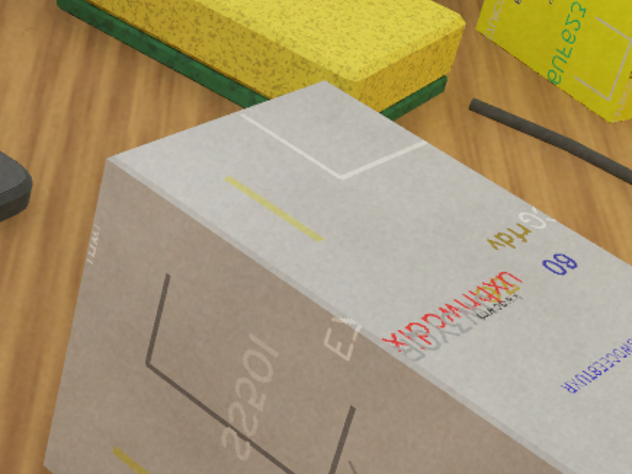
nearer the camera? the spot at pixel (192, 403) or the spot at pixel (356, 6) spot at pixel (192, 403)
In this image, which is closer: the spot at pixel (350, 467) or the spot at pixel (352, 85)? spot at pixel (350, 467)
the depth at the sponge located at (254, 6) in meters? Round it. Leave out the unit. 0.47
